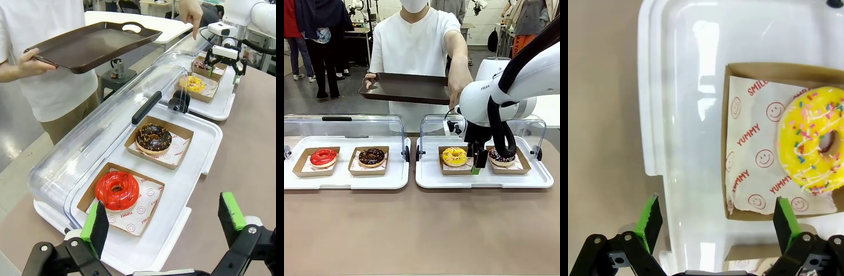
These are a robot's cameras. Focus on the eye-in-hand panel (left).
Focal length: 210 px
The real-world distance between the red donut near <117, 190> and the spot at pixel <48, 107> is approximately 0.481 meters.
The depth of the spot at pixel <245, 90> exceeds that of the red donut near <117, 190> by 0.329 meters.
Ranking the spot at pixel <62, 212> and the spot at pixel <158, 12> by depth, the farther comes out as the spot at pixel <158, 12>.
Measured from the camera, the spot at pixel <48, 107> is 0.735 meters away.
